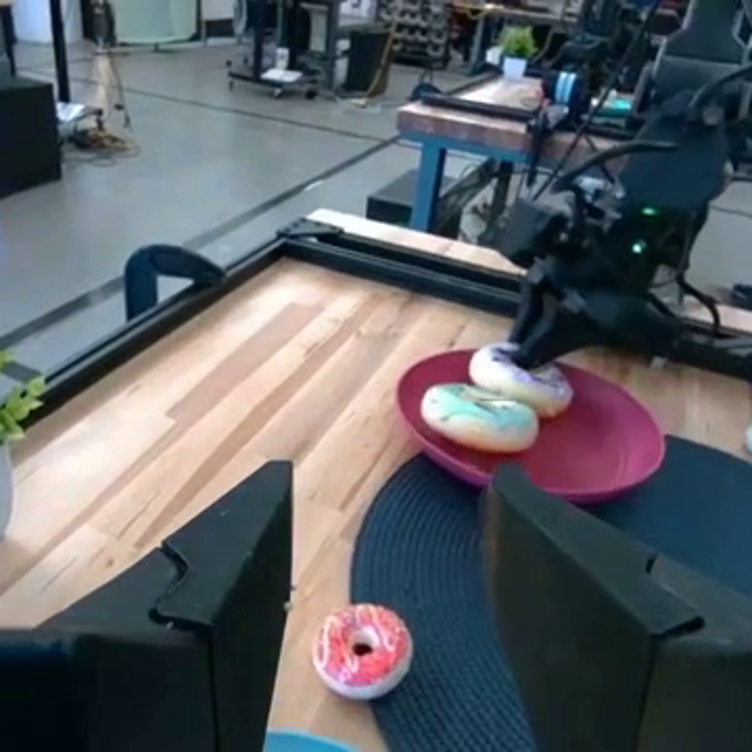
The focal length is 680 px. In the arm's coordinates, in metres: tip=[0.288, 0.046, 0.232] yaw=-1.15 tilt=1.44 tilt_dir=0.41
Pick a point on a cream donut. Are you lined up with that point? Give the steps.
Cream donut: pixel (537, 387)
Going straight down, the gripper lands: below the picture
Gap right in the picture ≈ 0.166 m
Gap up in the picture ≈ 0.383 m
Picture right, in the arm's axes = (cos(yaw), sin(yaw)) = (cos(-1.15), sin(-1.15)) = (0.408, -0.913)
Picture up, in the arm's axes = (-sin(yaw), cos(yaw)) = (0.913, 0.408)
Move = gap right · picture right + gap up · picture up = 0.166 · (0.408, -0.913) + 0.383 · (0.913, 0.408) = (0.417, 0.005) m
Goal = tip + move = (0.288, 0.046) + (0.417, 0.005) = (0.705, 0.051) m
Length of the move = √(0.417² + 0.005²) = 0.417 m
Lined up (within 0.02 m)? 0.417 ≥ 0.02, so no
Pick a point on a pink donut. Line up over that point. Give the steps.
Pink donut: pixel (362, 644)
Going straight down, the gripper lands: below the picture
Gap right in the picture ≈ 0.026 m
Gap up in the picture ≈ 0.157 m
Picture right, in the arm's axes = (cos(yaw), sin(yaw)) = (cos(-1.15), sin(-1.15)) = (0.408, -0.913)
Picture up, in the arm's axes = (-sin(yaw), cos(yaw)) = (0.913, 0.408)
Move = gap right · picture right + gap up · picture up = 0.026 · (0.408, -0.913) + 0.157 · (0.913, 0.408) = (0.154, 0.040) m
Goal = tip + move = (0.288, 0.046) + (0.154, 0.040) = (0.442, 0.086) m
Length of the move = √(0.154² + 0.040²) = 0.159 m
Lined up to begin with (within 0.02 m)? 0.159 ≥ 0.02, so no
